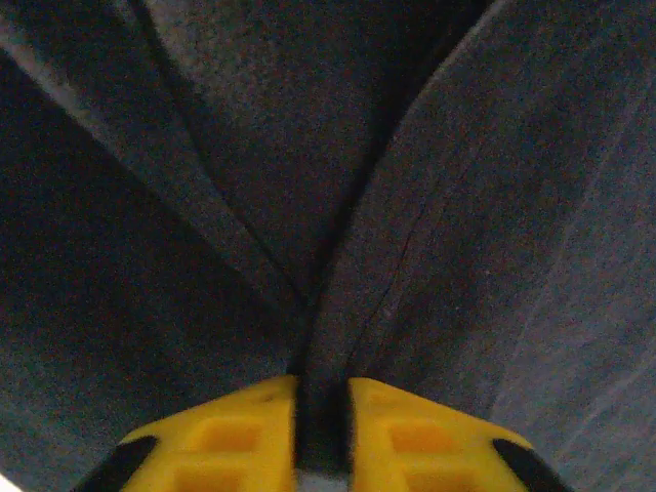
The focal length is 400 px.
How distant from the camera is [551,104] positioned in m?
0.102

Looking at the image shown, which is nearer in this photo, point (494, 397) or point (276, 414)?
point (276, 414)

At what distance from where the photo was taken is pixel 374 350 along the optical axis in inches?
4.11

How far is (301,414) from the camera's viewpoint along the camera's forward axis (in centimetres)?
8.7

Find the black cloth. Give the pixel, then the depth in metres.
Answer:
(431, 205), 0.101 metres

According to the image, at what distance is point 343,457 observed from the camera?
0.087 meters

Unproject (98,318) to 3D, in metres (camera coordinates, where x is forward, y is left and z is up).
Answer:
(0.091, 0.051, -0.016)

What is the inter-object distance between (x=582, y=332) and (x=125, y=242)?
144 millimetres

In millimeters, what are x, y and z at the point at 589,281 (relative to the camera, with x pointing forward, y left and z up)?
(129, -87, -10)

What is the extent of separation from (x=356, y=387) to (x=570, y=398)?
113 millimetres

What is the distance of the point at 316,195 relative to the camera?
0.094m

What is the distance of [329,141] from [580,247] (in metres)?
0.088

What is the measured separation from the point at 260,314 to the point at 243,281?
0.011 meters

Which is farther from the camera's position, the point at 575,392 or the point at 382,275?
the point at 575,392

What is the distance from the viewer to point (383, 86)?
8.8cm

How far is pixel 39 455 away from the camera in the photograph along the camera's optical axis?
4.10 inches

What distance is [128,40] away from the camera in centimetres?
6.8

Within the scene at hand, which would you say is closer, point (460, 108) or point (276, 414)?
point (276, 414)
